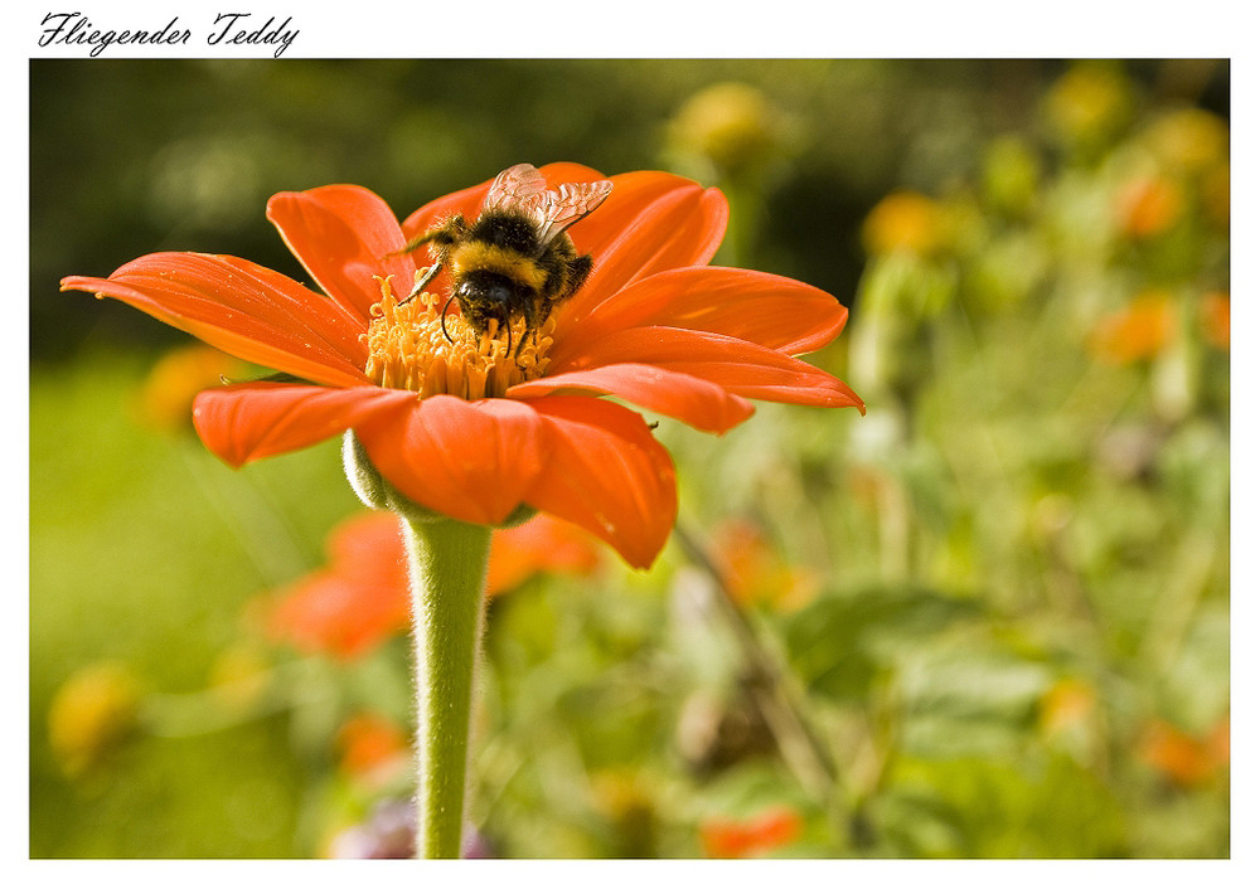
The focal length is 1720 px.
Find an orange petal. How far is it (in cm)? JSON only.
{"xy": [717, 365], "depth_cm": 16.6}
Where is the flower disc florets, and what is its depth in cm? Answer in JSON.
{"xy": [450, 349], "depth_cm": 17.8}
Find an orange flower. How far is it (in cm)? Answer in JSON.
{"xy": [541, 409], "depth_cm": 16.4}
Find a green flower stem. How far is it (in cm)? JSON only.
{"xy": [444, 666], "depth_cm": 16.9}
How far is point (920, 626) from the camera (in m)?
0.224
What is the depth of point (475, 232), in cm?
18.3
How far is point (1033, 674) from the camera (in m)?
0.226
